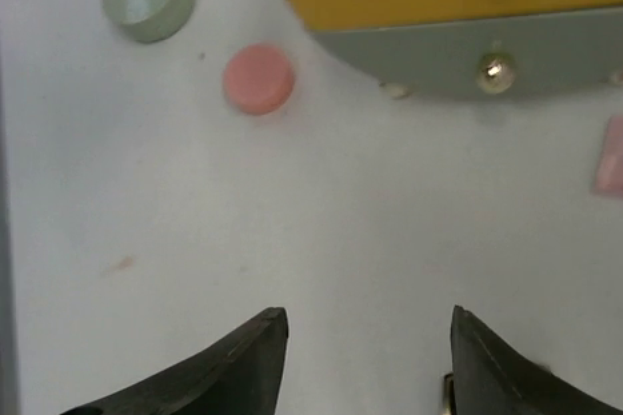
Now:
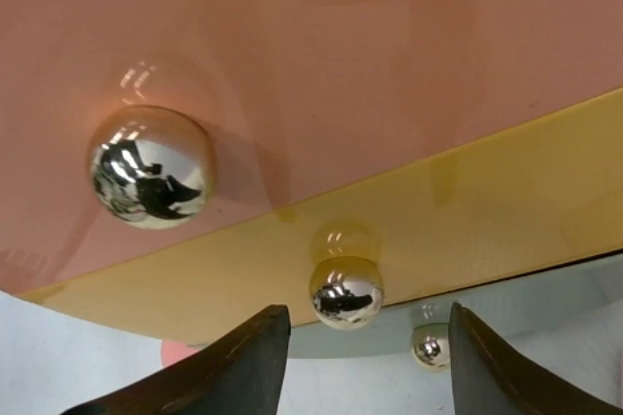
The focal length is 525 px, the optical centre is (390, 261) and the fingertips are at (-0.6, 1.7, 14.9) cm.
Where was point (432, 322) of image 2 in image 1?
[500, 51]
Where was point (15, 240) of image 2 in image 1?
out of view
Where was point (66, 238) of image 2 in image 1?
out of view
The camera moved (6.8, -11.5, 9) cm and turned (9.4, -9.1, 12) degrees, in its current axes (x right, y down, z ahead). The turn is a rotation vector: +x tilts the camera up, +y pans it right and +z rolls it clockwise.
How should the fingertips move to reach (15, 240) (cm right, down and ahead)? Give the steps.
In image 1: out of view, so can't triangulate
Depth ≈ 14.2 cm
Right of the camera ≈ -10.3 cm
Down from the camera ≈ -0.6 cm
Offset = (right, down, depth) - fingertips = (-10.3, -0.6, 14.2) - (-0.6, 1.7, 14.9) = (-9.7, -2.3, -0.7) cm
If I closed now, would that point be between the fingertips? no
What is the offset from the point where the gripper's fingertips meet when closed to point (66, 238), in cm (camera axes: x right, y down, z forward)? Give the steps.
In image 1: out of view, so can't triangulate
Depth ≈ 14.2 cm
Right of the camera = (x - centre x) × depth / focal length = (66 - 390) × 14.2 / 525 = -8.8 cm
Down from the camera = (y - centre y) × depth / focal length = (238 - 261) × 14.2 / 525 = -0.6 cm
Offset = (right, down, depth) - fingertips = (-8.8, -0.6, 14.2) - (-0.6, 1.7, 14.9) = (-8.2, -2.3, -0.7) cm
If I closed now, would that point be between the fingertips? no
